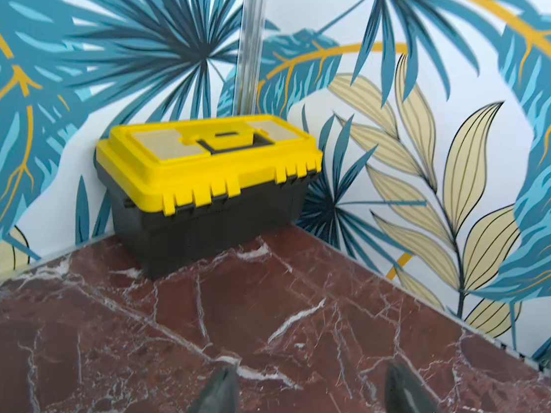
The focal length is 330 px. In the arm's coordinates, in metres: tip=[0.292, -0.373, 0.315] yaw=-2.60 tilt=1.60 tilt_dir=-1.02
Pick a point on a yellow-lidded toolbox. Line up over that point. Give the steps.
Yellow-lidded toolbox: pixel (211, 180)
Spot straight below the gripper: below the image
Error right in the image: about -0.113 m
Error up in the image: about 0.371 m
Image right, in the arm's axes = (cos(yaw), sin(yaw)) = (cos(-2.60), sin(-2.60)) = (-0.857, -0.516)
Image up, in the arm's axes = (-sin(yaw), cos(yaw)) = (0.516, -0.857)
Move = error right * image right + error up * image up = -0.113 * (-0.857, -0.516) + 0.371 * (0.516, -0.857) = (0.288, -0.260) m
Target = tip + move = (0.292, -0.373) + (0.288, -0.260) = (0.580, -0.633) m
Length of the move = sqrt(0.288^2 + (-0.260)^2) = 0.388 m
Lined up before the move (within 0.02 m)? 0.388 >= 0.02, so no
